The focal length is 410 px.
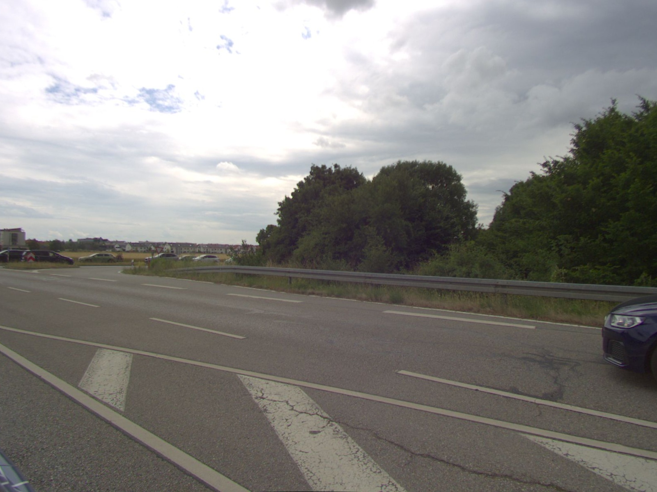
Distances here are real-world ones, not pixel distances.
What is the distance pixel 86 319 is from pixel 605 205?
15101 millimetres

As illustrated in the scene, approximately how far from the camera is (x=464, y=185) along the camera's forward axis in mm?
33144

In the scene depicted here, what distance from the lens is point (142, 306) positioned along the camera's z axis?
10.6 meters

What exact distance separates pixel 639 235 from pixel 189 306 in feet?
45.4

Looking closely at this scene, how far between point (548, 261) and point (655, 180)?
3.73 m

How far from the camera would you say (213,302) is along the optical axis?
11449mm

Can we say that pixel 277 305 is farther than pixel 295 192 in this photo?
No

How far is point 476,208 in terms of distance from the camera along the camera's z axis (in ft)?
108

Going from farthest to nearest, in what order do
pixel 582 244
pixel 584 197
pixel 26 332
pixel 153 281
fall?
1. pixel 153 281
2. pixel 582 244
3. pixel 584 197
4. pixel 26 332

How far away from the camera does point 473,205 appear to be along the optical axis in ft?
108

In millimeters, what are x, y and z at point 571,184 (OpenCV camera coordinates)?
(8806, -2171, 15241)

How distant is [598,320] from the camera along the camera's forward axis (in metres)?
7.87

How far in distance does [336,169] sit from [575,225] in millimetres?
24662

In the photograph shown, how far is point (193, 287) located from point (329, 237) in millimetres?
8380

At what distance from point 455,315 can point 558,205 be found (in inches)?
374

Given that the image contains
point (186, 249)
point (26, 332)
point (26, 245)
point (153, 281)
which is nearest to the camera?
point (26, 332)

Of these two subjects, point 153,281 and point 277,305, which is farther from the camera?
point 153,281

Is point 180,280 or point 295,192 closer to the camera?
point 180,280

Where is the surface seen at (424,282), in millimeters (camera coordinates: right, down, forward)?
(2589, 960, 11184)

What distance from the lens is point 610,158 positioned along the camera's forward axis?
1343 cm

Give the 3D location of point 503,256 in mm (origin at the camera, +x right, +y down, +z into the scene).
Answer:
(6971, 427, 16660)

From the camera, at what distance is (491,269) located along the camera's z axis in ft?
40.6

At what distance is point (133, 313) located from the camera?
30.7ft
